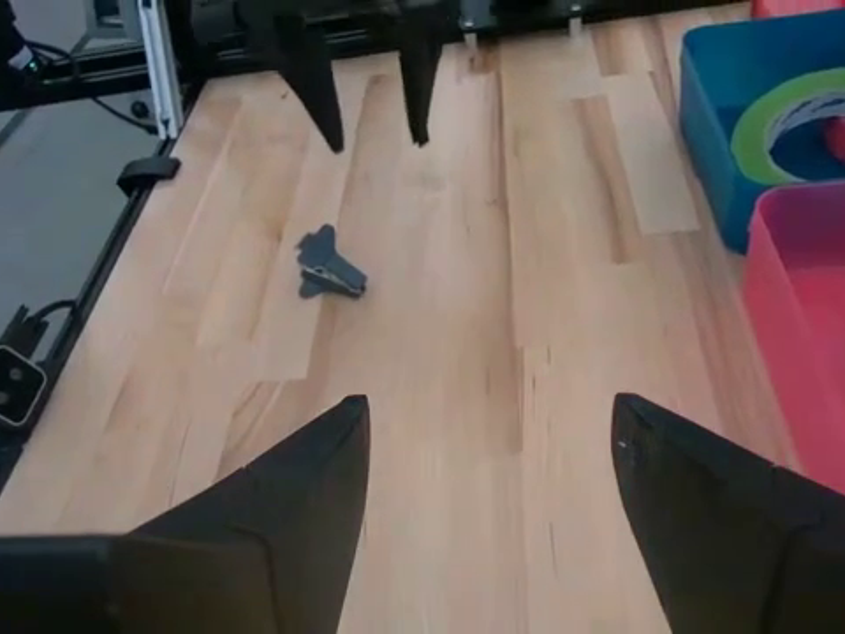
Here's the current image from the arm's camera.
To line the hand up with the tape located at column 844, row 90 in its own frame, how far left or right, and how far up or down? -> 26.4 centimetres right and 6.8 centimetres up
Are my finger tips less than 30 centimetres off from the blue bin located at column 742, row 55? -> no
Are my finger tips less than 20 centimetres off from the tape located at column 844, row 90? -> no
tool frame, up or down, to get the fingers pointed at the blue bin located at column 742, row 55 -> up
